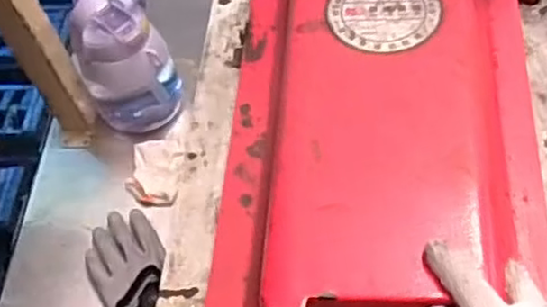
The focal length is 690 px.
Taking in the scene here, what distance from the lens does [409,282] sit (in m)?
0.456

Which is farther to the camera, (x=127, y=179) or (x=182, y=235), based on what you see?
(x=127, y=179)

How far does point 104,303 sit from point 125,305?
3.1cm

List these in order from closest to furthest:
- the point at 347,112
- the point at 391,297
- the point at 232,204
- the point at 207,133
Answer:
the point at 391,297 → the point at 347,112 → the point at 232,204 → the point at 207,133

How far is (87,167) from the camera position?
0.897m

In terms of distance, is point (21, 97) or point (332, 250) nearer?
point (332, 250)

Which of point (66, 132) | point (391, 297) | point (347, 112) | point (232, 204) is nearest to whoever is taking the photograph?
point (391, 297)

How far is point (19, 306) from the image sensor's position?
789 millimetres

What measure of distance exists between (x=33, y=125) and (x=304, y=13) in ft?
1.699

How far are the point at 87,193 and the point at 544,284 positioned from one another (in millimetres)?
560

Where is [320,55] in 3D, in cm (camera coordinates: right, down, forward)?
(3.9, -8.2, 57.4)

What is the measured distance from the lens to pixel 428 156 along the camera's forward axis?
51.3cm

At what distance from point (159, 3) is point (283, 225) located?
0.649 metres

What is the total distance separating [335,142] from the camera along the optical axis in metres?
0.525

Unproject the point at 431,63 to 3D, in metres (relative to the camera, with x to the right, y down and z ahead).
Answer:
(0.129, -0.074, 0.559)

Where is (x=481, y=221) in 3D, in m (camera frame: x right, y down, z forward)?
(0.150, 0.049, 0.484)

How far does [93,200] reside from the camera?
858mm

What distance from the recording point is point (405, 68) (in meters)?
0.558

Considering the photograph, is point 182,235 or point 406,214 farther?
point 182,235

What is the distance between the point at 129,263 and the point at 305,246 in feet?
1.200

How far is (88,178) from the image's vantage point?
884 mm

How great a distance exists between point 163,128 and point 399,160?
0.468 meters

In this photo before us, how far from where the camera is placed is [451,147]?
0.517 meters
